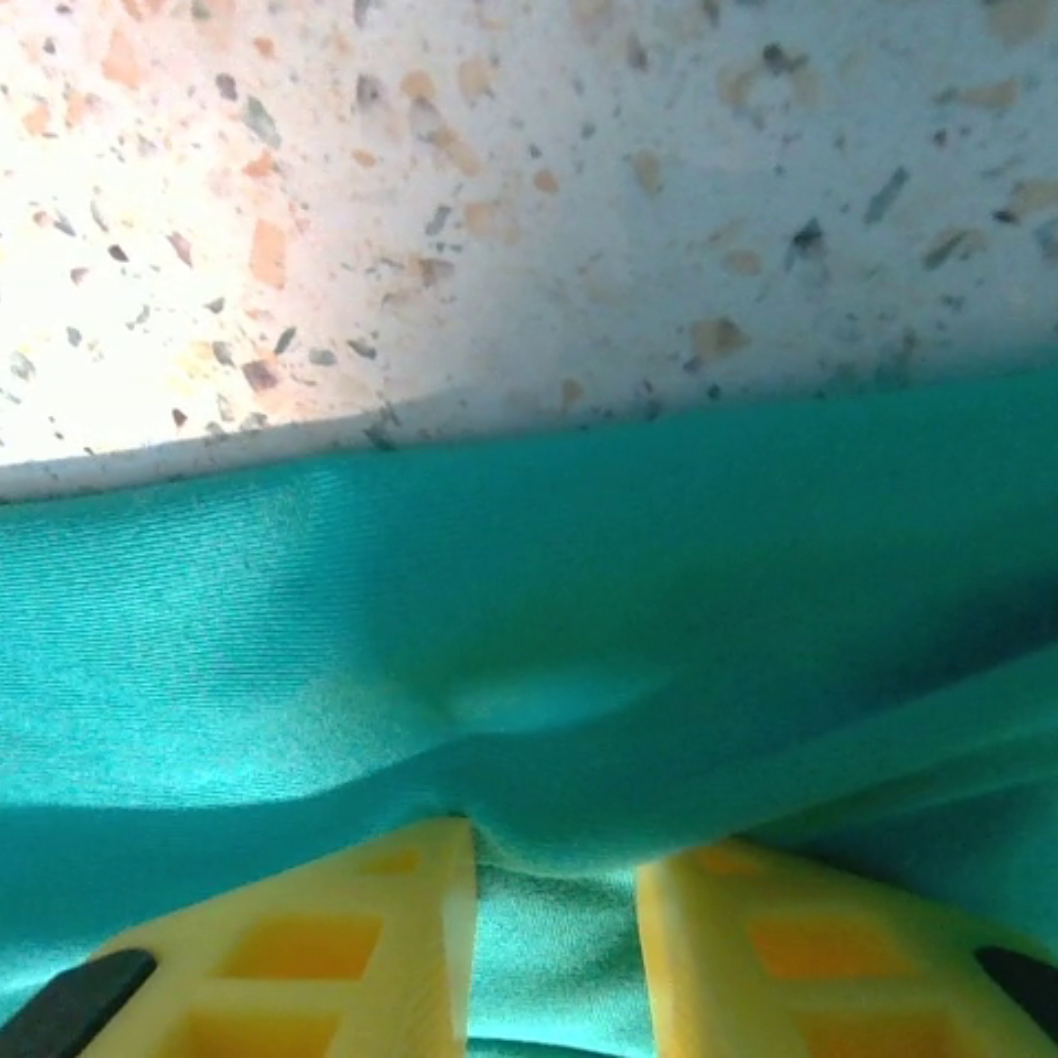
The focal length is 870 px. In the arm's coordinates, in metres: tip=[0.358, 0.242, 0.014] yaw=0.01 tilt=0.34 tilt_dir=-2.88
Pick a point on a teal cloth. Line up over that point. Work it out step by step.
Teal cloth: at (918, 638)
Spot straight below the gripper: (558, 858)
Offset right in the picture ≈ 0.029 m
Offset up in the picture ≈ 0.037 m
Picture right, in the arm's axes = (cos(yaw), sin(yaw)) = (cos(0.01), sin(0.01)) = (1.000, 0.010)
Picture up, in the arm's axes = (-sin(yaw), cos(yaw)) = (-0.010, 1.000)
Move = offset right * picture right + offset up * picture up = 0.029 * (1.000, 0.010) + 0.037 * (-0.010, 1.000) = (0.029, 0.037) m
Goal = tip + move = (0.358, 0.242) + (0.029, 0.037) = (0.387, 0.279) m
Distance to move = sqrt(0.029^2 + 0.037^2) = 0.047 m
Lined up to begin with (within 0.02 m)? 0.047 >= 0.02, so no
